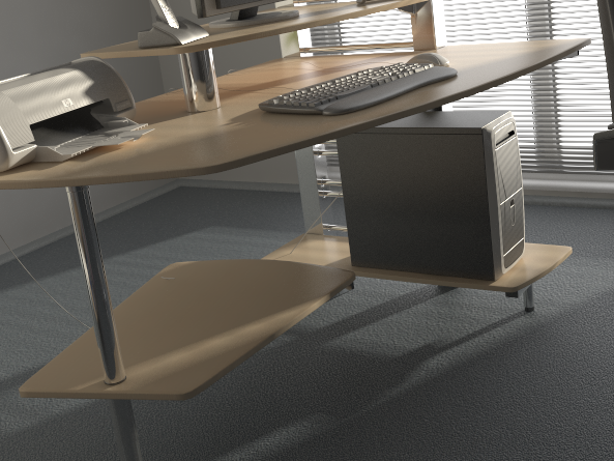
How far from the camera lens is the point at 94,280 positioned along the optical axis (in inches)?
69.9

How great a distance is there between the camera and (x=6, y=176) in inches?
67.1

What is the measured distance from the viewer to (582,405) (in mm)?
2098

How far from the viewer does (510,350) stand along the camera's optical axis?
2394 millimetres

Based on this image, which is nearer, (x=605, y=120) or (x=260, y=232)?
(x=605, y=120)

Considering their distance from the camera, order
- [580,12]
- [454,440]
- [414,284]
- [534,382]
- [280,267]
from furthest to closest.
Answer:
[580,12] > [414,284] > [280,267] > [534,382] > [454,440]

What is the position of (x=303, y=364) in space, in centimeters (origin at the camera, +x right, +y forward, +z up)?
(-1, 247, -35)

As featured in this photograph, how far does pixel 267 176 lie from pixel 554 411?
2335 mm

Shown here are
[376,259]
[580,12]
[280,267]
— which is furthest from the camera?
[580,12]

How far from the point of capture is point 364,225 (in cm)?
265

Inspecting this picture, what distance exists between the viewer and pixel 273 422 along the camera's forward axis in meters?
2.19

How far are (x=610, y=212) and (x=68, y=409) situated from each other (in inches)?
78.8

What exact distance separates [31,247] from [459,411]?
2.23 metres

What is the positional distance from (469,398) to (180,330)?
70 centimetres

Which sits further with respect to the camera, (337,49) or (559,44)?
(337,49)

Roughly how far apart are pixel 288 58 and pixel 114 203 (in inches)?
63.1

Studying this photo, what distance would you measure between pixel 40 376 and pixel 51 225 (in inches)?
80.5

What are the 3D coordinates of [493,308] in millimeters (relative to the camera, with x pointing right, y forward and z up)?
(531, 2655, -220)

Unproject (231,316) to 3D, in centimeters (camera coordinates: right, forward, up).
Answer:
(-17, 210, -20)

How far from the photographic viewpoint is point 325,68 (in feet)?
8.17

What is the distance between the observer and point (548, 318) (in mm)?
2547

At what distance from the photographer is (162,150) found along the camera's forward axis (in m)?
1.74

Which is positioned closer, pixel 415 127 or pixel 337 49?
pixel 415 127
